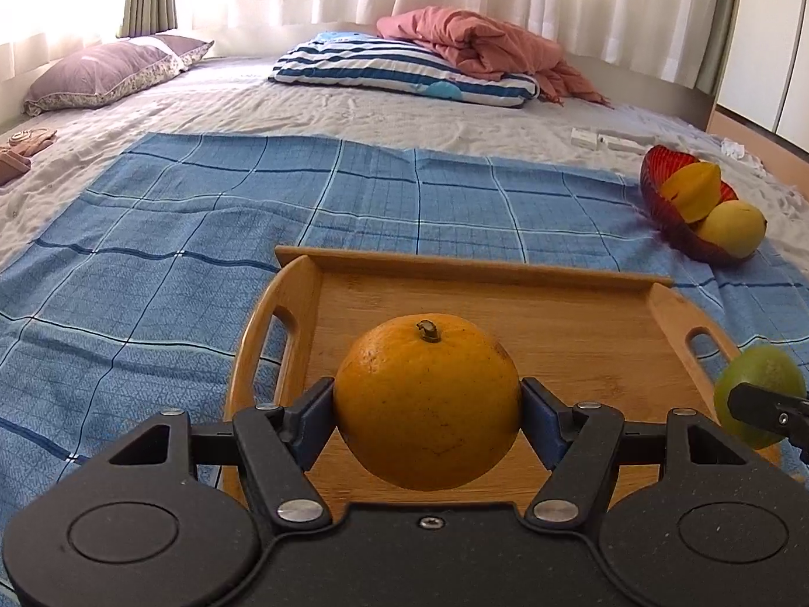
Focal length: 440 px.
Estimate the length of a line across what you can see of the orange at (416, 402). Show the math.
True size ≈ 5.6 cm
Endpoints: (335, 406), (519, 399)
Apparent size = √((519 − 335)² + (406 − 399)²) = 184 px
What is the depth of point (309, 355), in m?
0.278
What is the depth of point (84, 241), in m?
0.339
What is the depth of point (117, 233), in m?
0.356
